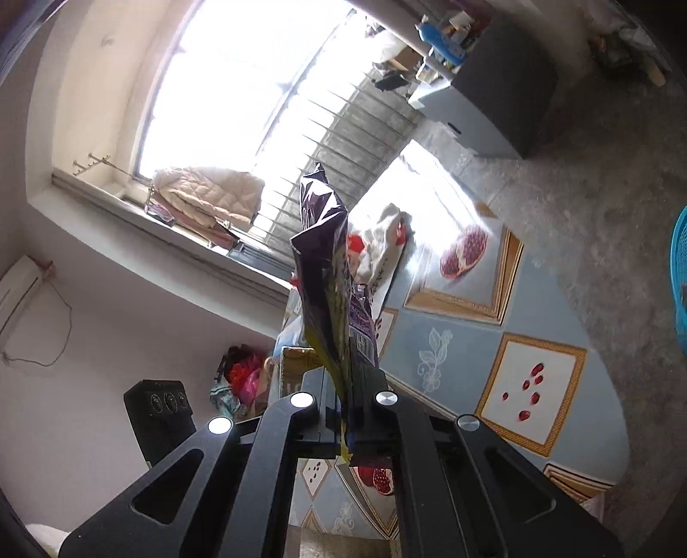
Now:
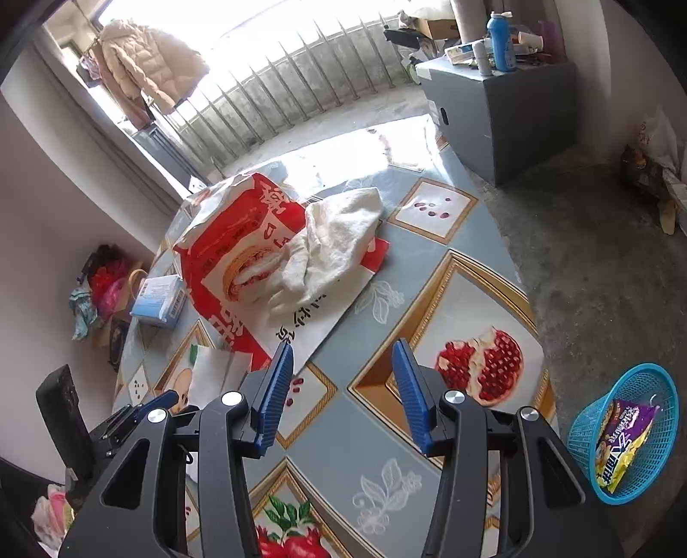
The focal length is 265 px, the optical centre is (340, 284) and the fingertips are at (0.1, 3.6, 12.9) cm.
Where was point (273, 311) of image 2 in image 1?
[358, 293]
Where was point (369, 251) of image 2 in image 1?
[398, 236]
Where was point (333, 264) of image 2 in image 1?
[380, 251]
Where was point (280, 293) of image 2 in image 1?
[359, 282]
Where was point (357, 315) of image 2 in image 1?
[401, 271]
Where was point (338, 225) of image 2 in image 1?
[376, 230]
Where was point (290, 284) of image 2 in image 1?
[361, 273]
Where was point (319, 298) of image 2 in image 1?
[380, 274]
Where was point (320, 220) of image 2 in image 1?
[371, 236]
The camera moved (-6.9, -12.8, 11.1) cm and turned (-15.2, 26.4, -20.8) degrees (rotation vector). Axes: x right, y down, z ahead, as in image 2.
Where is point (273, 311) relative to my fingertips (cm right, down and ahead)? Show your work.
In image 1: (358, 293)
Lens distortion: small
Corrected for the turn = (358, 293) rotated by (15.2, -26.4, 20.8) degrees = (240, 202)
Shift in y = 202 - 311 = -109 px
Pixels from centre = 202 - 284 = -82 px
Depth = (focal length × move down - pixels from centre × move ahead) / shift = (265 × (-12.8) - (-82) × 11.1) / (-109) = (-3392 - (-910.2)) / (-109) = -2481.8 / (-109) = 22.8 cm
Right of the camera ≈ -5.9 cm
Down from the camera ≈ 2.4 cm
From the fingertips = (right, down, depth) - fingertips = (-5.9, 2.4, 22.8) - (0.1, 3.6, 12.9) = (-6.0, -1.2, 9.9) cm
Between the fingers? no
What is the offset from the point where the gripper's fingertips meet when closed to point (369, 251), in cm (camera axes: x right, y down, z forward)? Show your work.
In image 1: (398, 236)
Lens distortion: small
Corrected for the turn = (398, 236) rotated by (15.2, -26.4, 20.8) degrees = (304, 162)
Shift in y = 162 - 251 = -89 px
Pixels from centre = 162 - 284 = -122 px
Depth = (focal length × move down - pixels from centre × move ahead) / shift = (265 × (-12.8) - (-122) × 11.1) / (-89) = (-3392 - (-1354.2)) / (-89) = -2037.8 / (-89) = 22.9 cm
Right of the camera = (x - centre x) × depth / focal length = (369 - 340) × 22.9 / 265 = 2.5 cm
Down from the camera = (y - centre y) × depth / focal length = (251 - 284) × 22.9 / 265 = -2.9 cm
From the fingertips = (right, down, depth) - fingertips = (2.5, -2.9, 22.9) - (0.1, 3.6, 12.9) = (2.4, -6.5, 10.0) cm
Between the fingers? no
